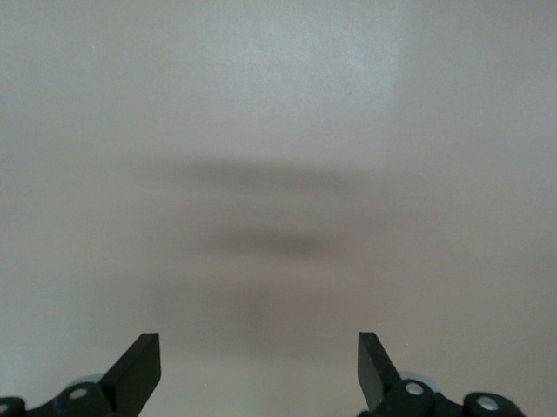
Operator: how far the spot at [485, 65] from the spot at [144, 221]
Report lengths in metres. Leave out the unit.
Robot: 0.495
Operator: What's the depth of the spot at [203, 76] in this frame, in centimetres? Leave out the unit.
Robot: 42.3
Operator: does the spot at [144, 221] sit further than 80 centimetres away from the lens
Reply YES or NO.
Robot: NO
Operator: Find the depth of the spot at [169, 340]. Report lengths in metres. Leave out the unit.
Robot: 0.545
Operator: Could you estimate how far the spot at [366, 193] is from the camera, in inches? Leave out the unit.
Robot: 18.3
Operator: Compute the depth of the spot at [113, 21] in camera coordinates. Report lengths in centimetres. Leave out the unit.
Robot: 40.5
